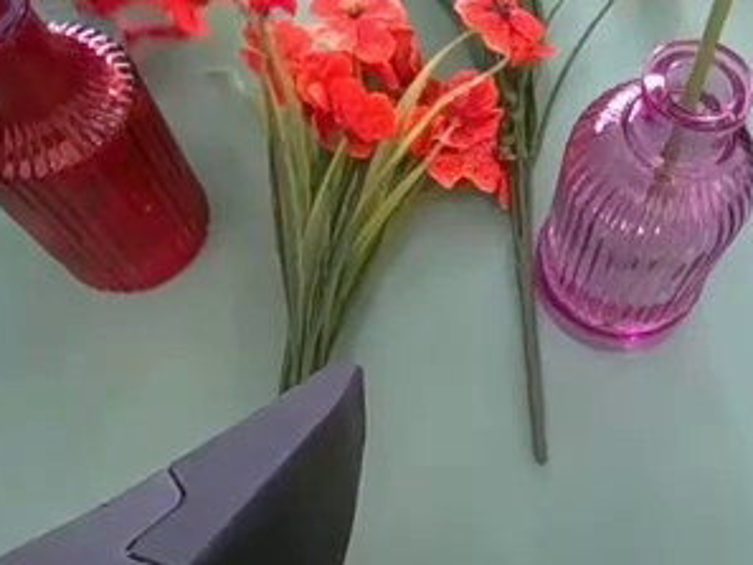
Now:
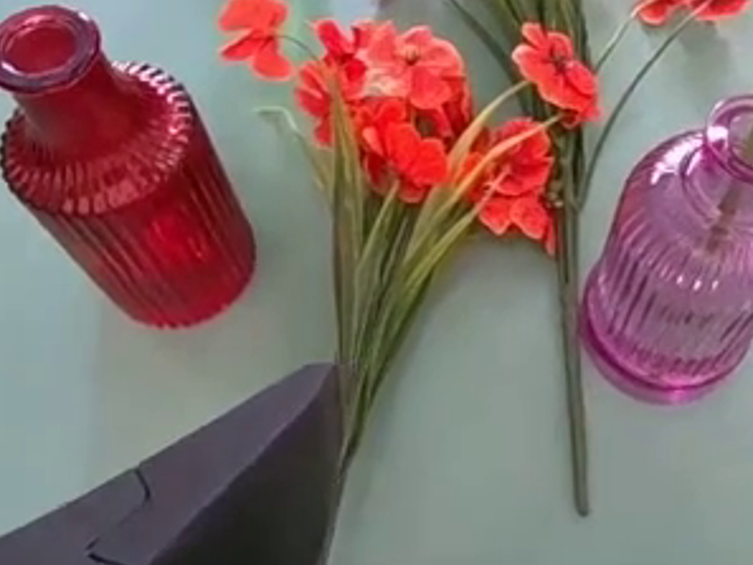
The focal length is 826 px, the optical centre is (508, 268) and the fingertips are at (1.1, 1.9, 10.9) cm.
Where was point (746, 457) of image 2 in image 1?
[699, 404]
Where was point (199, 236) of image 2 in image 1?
[146, 199]
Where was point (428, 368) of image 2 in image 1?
[384, 324]
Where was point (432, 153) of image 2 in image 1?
[379, 107]
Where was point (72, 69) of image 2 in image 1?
[3, 30]
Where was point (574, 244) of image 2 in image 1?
[527, 197]
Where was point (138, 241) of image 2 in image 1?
[83, 205]
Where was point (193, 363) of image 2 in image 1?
[149, 327]
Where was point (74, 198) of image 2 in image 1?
[15, 163]
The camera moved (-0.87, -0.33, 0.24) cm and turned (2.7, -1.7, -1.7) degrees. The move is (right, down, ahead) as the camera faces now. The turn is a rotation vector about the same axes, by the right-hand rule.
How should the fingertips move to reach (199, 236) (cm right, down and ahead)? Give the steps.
Match in image 1: (146, 199)
Lens distortion: small, but the parallax is too slight for a reliable depth
Estimated depth ≈ 27.8 cm
Right of the camera = (x − centre x) × depth / focal length = (199 − 508) × 27.8 / 826 = -10.4 cm
Down from the camera = (y − centre y) × depth / focal length = (236 − 268) × 27.8 / 826 = -1.1 cm
Offset = (right, down, depth) − fingertips = (-10.4, -1.1, 27.8) − (1.1, 1.9, 10.9) = (-11.5, -3.0, 16.9) cm
Between the fingers? no
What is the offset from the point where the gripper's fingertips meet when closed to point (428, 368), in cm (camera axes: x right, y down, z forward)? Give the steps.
Match in image 1: (384, 324)
Lens distortion: small
With the camera's turn undone = (384, 324) rotated by (-2.7, 1.7, 1.7) degrees = (406, 360)
Disparity in x = 406 − 428 = -22 px
Pixels from centre = 406 − 508 = -102 px
Depth = (focal length × move right − pixels from centre × move ahead) / disparity = (826 × (-0.87) − (-102) × 0.24) / (-22) = (-718.62 − (-24.48)) / (-22) = -694.14 / (-22) = 31.6 cm
Right of the camera = (x − centre x) × depth / focal length = (428 − 508) × 31.6 / 826 = -3.1 cm
Down from the camera = (y − centre y) × depth / focal length = (368 − 268) × 31.6 / 826 = 3.8 cm
Offset = (right, down, depth) − fingertips = (-3.1, 3.8, 31.6) − (1.1, 1.9, 10.9) = (-4.2, 1.9, 20.7) cm
Between the fingers? no
